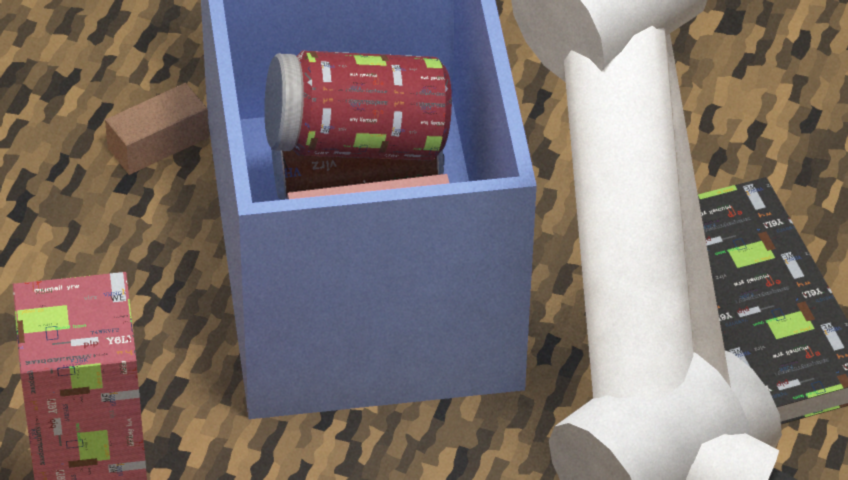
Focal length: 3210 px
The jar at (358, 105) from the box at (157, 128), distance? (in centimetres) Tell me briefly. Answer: approx 24 centimeters
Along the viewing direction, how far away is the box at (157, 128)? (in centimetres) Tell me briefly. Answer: Close to 243 centimeters.
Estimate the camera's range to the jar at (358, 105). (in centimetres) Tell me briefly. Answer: Around 225 centimeters.
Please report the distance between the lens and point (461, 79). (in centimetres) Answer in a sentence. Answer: It's roughly 242 centimeters from the lens.
